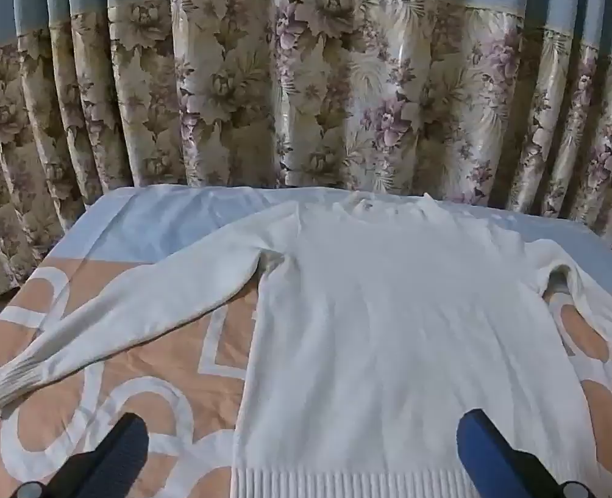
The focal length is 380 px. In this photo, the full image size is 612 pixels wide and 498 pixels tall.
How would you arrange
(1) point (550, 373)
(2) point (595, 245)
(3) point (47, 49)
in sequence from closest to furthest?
1. (1) point (550, 373)
2. (2) point (595, 245)
3. (3) point (47, 49)

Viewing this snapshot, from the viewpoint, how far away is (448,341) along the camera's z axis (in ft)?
1.24

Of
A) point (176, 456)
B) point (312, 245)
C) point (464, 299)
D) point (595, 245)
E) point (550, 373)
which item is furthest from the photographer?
point (595, 245)

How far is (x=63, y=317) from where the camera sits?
1.301 ft

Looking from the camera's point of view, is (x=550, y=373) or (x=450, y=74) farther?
(x=450, y=74)

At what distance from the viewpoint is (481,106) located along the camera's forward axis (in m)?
0.70

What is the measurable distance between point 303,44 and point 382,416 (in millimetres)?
693

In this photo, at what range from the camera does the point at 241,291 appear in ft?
1.48

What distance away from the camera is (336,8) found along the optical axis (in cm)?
68.6

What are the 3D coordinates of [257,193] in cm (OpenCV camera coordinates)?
(-8.5, -9.8, 65.7)

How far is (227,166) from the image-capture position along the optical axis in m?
0.85

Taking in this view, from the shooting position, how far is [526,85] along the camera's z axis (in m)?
0.69

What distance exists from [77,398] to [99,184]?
70.1cm

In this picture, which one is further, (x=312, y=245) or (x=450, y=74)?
(x=450, y=74)

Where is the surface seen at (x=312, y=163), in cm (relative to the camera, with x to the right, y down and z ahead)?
(1.5, -20.2, 87.6)

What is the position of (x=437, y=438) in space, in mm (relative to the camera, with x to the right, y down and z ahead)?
(116, 161, 282)

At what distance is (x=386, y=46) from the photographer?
2.184ft

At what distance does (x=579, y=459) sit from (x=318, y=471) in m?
0.26

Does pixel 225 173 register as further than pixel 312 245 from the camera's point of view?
Yes

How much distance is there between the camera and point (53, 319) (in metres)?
0.39

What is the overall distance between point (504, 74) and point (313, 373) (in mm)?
687

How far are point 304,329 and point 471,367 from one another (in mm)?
183

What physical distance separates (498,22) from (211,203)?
0.67 m
